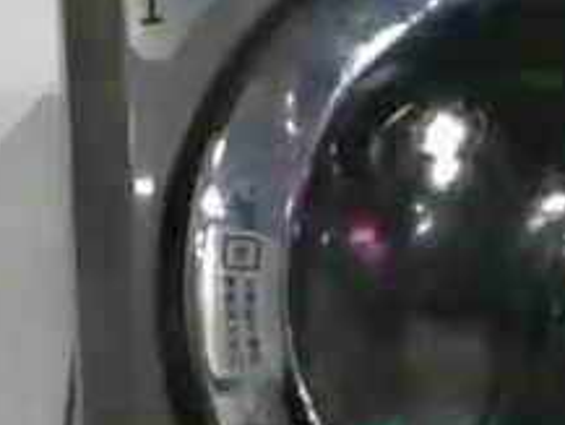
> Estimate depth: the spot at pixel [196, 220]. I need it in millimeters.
595 millimeters.
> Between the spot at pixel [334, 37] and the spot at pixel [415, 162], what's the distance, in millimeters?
115 millimeters.
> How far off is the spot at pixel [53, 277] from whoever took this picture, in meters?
1.340 meters.
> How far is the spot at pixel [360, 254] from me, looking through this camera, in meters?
0.655 meters.
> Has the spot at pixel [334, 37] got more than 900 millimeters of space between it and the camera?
No.
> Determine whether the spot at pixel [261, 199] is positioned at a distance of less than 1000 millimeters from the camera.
Yes.
